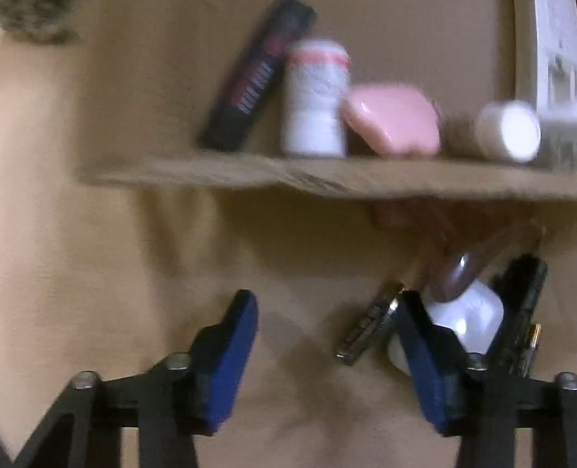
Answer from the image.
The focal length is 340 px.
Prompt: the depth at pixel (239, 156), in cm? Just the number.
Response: 14.6

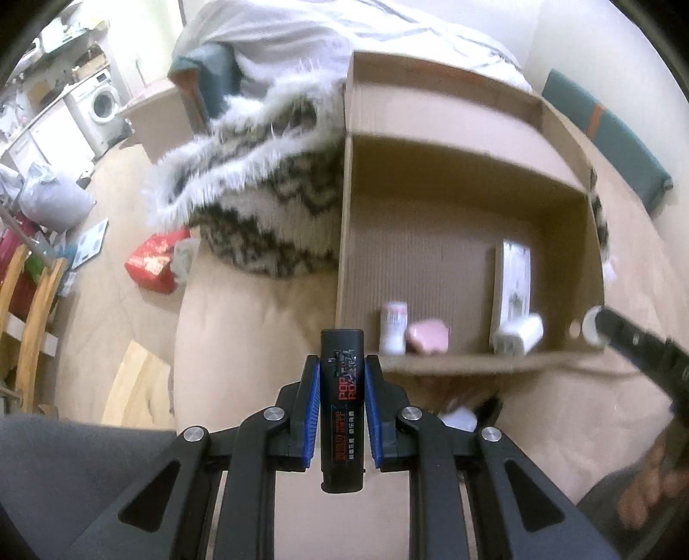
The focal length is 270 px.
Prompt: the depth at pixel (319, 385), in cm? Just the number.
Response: 10.3

